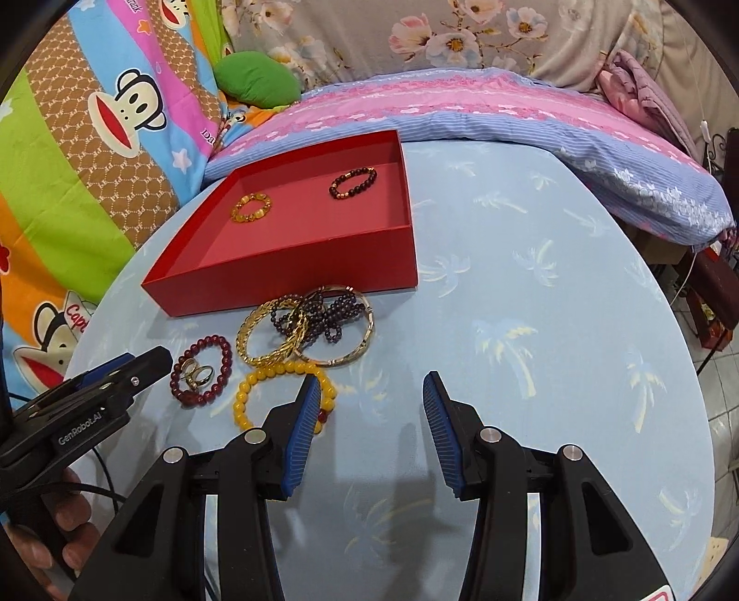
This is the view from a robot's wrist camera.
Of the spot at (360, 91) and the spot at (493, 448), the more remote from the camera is the spot at (360, 91).
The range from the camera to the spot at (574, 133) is 0.312 meters.
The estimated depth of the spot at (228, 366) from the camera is 0.183 meters.
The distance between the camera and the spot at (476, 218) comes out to 0.237 meters.
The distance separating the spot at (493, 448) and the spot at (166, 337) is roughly 0.279 meters.
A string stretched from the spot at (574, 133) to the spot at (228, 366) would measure 0.564 meters.
